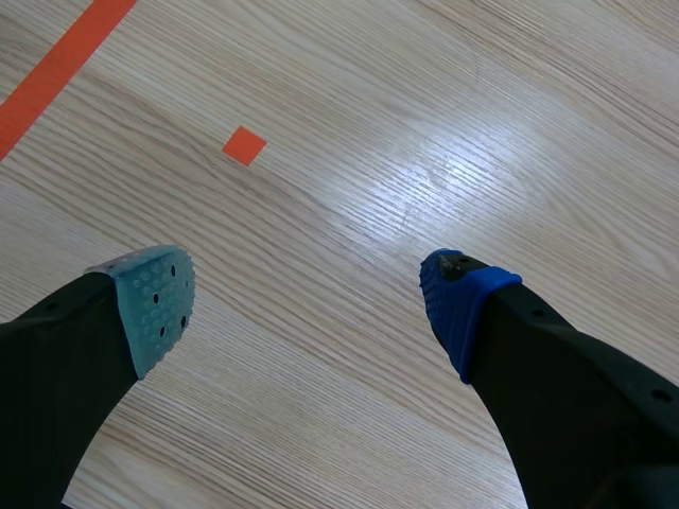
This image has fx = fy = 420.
What's the depth of the small orange-red square in this frame, in inches? Roughly is fine. Number only.
10
